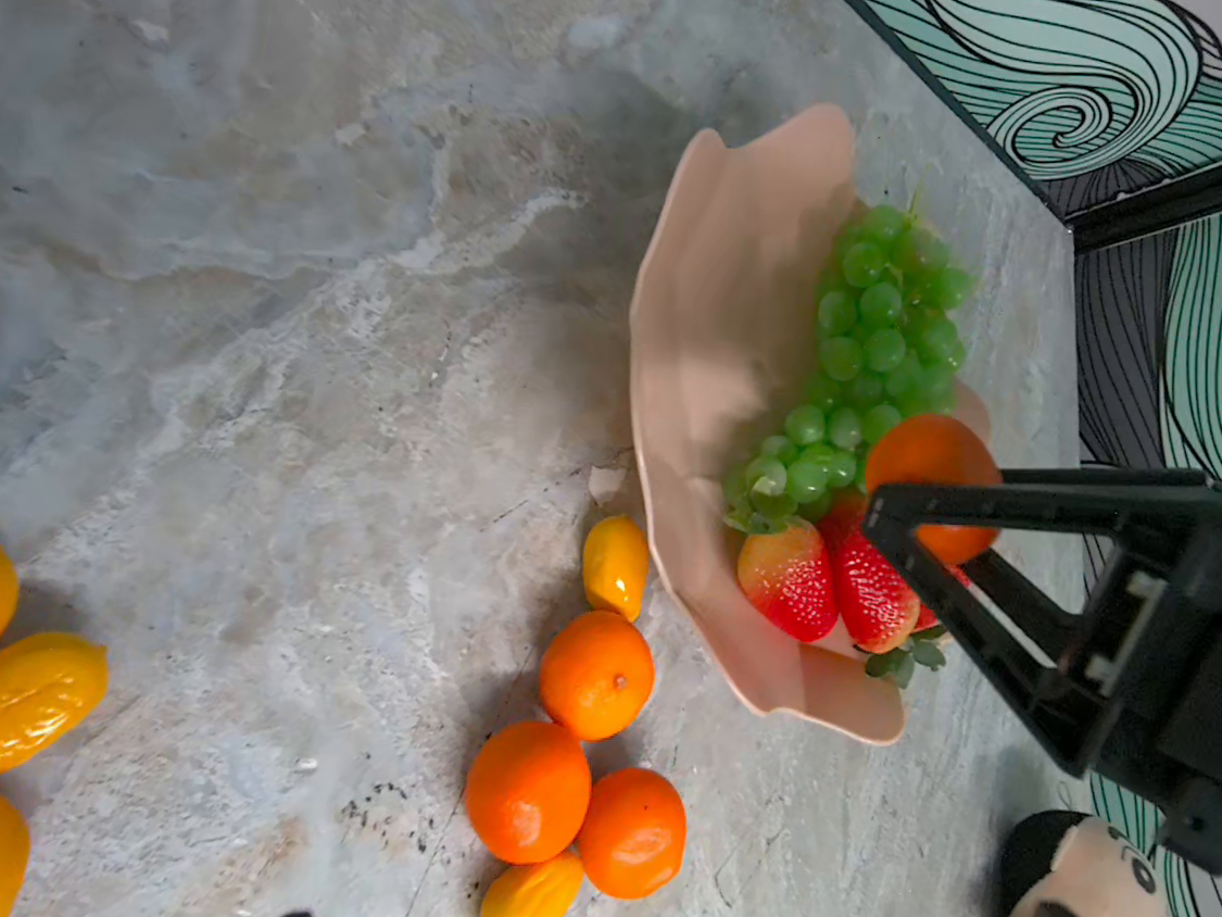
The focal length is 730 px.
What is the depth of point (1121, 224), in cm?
72.7
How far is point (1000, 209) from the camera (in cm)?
59.9
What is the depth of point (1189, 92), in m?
0.594
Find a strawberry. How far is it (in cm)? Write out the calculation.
Position in the image: (782, 566)
Endpoints: (773, 532), (801, 640)
Span in pixels = √((801 - 773)² + (640 - 532)²) = 112 px
True span ≈ 5.1 cm
Distance = focal length · true span / span in pixels = 730 · 5.1 / 112 = 33.2 cm
